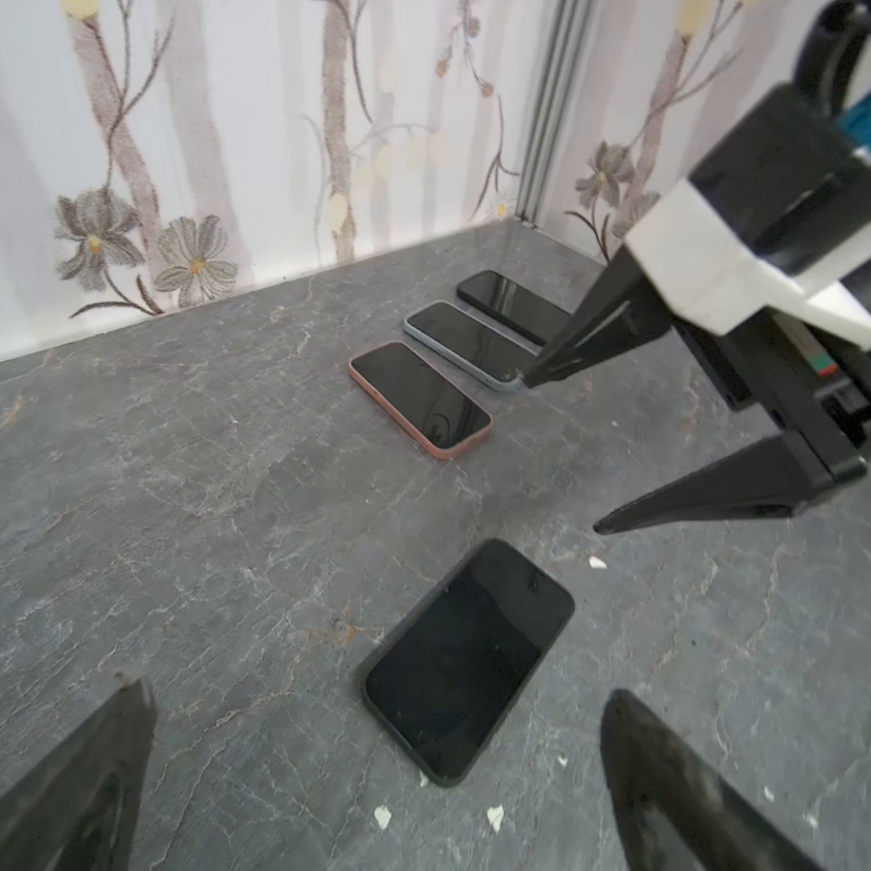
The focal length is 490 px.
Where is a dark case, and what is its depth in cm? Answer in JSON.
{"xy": [443, 782], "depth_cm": 26.2}
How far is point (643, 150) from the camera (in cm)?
71.6
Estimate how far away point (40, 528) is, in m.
0.357
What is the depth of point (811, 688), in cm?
31.4
